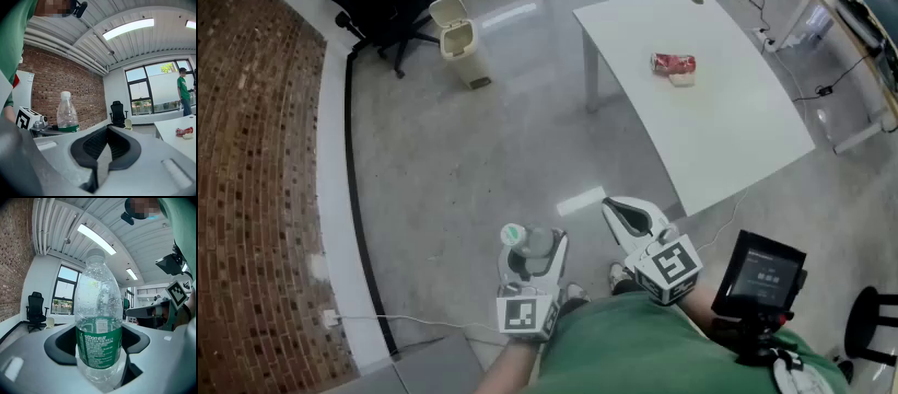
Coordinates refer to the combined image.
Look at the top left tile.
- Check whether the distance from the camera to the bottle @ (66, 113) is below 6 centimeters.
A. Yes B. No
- B. No
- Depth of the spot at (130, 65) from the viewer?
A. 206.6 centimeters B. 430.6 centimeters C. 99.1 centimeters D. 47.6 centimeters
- A. 206.6 centimeters
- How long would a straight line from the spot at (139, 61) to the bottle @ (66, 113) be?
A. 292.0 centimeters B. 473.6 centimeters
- A. 292.0 centimeters
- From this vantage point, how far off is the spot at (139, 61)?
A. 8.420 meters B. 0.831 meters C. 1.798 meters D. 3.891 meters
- C. 1.798 meters
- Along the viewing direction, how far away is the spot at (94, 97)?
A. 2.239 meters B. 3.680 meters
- A. 2.239 meters
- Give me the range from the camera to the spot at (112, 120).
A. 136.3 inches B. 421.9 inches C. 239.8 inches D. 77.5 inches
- D. 77.5 inches
